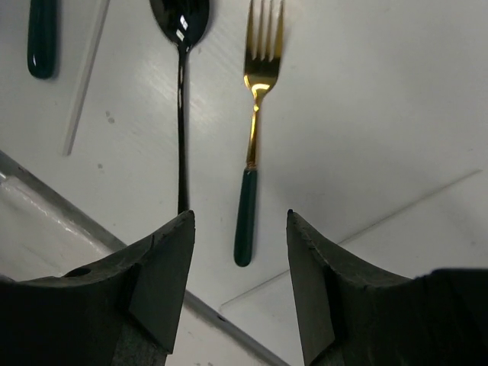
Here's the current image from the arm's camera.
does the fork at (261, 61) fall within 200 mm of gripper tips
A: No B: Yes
B
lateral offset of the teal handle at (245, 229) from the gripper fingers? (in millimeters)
Right by 1 mm
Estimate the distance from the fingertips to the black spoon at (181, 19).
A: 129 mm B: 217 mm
A
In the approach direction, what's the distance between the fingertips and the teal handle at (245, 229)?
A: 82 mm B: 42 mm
B
